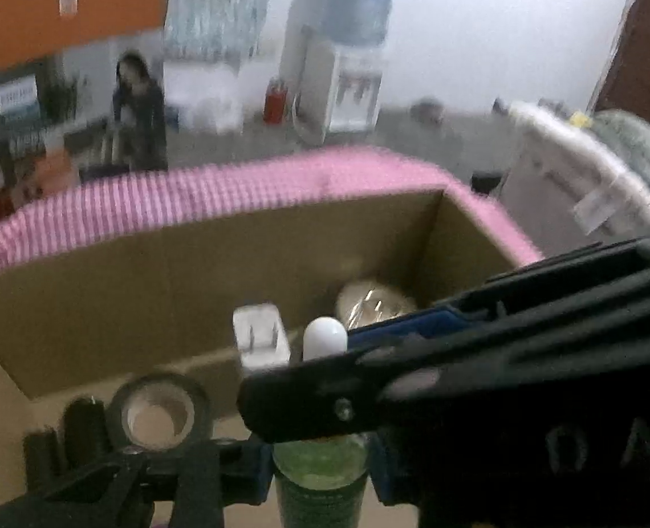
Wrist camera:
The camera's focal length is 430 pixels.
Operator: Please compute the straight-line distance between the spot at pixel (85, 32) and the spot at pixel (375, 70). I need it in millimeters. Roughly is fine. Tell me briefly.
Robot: The distance is about 1118 millimeters.
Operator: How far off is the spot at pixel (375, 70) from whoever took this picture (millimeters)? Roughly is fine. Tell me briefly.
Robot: Approximately 1556 millimeters.
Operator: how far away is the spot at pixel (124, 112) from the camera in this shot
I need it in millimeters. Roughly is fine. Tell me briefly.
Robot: Somewhere near 921 millimeters.
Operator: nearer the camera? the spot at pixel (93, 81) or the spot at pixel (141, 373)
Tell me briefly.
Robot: That would be the spot at pixel (141, 373).
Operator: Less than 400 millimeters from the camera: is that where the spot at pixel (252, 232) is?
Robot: yes
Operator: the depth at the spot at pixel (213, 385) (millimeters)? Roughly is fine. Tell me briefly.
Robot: I'd say 263 millimeters.
